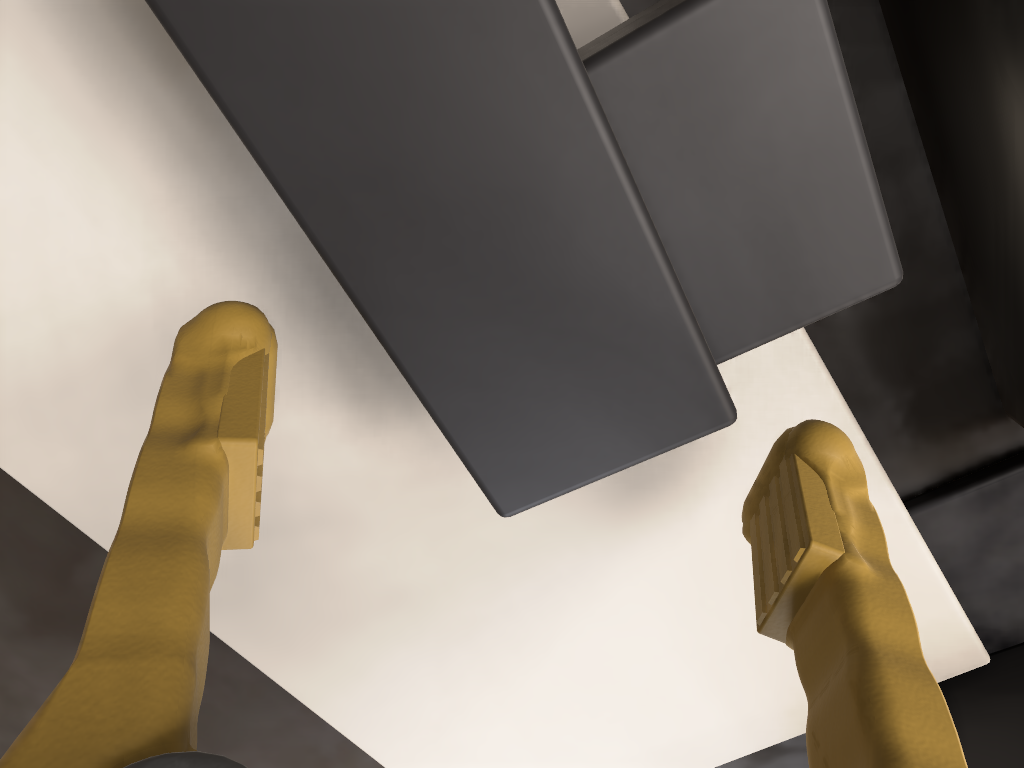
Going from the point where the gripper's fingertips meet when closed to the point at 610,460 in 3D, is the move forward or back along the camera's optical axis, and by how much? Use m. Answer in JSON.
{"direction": "back", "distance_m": 0.027}

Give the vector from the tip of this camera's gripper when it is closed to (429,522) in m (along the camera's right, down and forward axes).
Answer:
(-0.027, 0.032, 0.050)

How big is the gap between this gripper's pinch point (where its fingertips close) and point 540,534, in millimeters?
63

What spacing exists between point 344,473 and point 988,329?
170 millimetres

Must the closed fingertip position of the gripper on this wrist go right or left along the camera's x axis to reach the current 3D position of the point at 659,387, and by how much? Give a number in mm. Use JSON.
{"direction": "right", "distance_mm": 20}

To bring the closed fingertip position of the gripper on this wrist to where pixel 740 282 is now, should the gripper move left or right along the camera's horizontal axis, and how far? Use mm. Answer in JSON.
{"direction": "right", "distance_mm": 31}

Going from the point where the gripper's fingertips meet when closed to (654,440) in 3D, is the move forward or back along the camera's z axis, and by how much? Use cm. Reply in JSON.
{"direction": "back", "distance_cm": 2.9}

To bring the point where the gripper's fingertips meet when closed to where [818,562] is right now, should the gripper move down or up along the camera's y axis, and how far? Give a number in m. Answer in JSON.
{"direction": "down", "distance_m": 0.021}

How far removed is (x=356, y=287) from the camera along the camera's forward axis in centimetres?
9.6

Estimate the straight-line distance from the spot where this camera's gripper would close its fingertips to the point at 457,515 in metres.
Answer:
0.060

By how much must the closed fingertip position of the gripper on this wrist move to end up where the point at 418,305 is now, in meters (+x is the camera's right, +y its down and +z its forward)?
(-0.017, -0.019, -0.038)

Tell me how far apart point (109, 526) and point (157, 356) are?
6.2cm

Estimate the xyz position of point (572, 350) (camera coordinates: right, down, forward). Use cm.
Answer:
(0.9, -0.5, 10.0)

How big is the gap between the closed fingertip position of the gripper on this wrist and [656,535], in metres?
0.073

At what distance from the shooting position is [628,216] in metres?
0.090

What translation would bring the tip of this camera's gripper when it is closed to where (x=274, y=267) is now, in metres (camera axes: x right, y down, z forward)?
(-0.059, -0.035, 0.017)

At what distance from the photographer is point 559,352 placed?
0.100 meters

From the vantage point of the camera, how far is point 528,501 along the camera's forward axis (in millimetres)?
113

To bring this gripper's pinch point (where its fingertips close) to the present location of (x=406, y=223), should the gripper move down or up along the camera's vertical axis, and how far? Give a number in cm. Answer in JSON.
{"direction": "up", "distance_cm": 3.0}

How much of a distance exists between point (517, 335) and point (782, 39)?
0.052m
